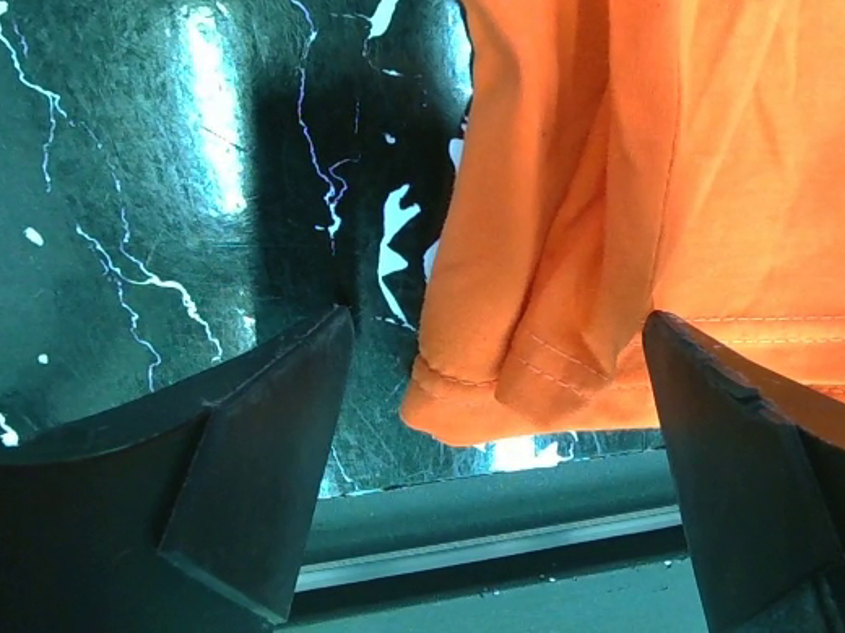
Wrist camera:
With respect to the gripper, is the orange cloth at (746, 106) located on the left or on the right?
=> Measured against the claw, the orange cloth lies right.
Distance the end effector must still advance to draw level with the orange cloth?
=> The gripper's remaining advance to be level with the orange cloth is 34 millimetres.
